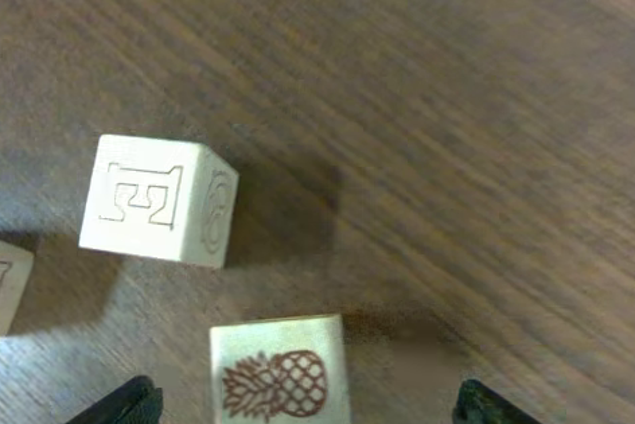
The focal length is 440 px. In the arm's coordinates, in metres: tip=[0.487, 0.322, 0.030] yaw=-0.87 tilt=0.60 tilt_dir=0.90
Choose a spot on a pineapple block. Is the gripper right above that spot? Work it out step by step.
Pineapple block: at (279, 385)
Going straight down, the gripper lands at: (305, 398)
Error right in the picture ≈ -0.005 m
Error up in the picture ≈ 0.003 m
Picture right, in the arm's axes = (cos(yaw), sin(yaw)) = (cos(-0.87), sin(-0.87)) = (0.645, -0.764)
Picture up, in the arm's axes = (-sin(yaw), cos(yaw)) = (0.764, 0.645)
Move = error right × picture right + error up × picture up = -0.005 × (0.645, -0.764) + 0.003 × (0.764, 0.645) = (-0.001, 0.006) m
Target = tip + move = (0.487, 0.322) + (-0.001, 0.006) = (0.486, 0.328) m
Length of the move = √((-0.001)² + 0.006²) = 0.006 m
Lined up (within 0.02 m)? 0.006 < 0.02, so yes
